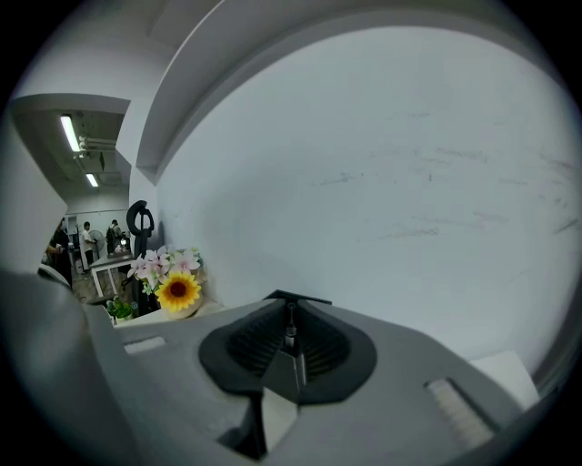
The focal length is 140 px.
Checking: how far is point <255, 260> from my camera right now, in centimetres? 24.7 cm
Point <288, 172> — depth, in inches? 7.6 in
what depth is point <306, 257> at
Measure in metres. 0.196 m
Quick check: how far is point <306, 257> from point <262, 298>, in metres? 0.134 m
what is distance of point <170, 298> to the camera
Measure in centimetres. 22.1 cm
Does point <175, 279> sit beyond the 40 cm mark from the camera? no
